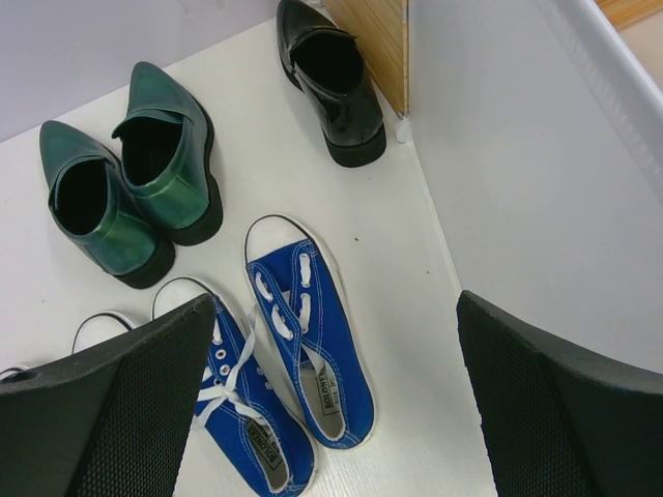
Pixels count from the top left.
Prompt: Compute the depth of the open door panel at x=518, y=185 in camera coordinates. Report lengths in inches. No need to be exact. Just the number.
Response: 9

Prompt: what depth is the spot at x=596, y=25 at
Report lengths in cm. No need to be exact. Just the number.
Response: 13

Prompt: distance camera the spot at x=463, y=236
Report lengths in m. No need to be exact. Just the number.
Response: 0.36

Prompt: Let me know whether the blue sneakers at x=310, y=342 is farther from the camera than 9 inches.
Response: Yes

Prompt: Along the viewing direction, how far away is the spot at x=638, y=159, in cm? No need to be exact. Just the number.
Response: 12

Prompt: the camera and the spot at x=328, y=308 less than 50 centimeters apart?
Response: Yes

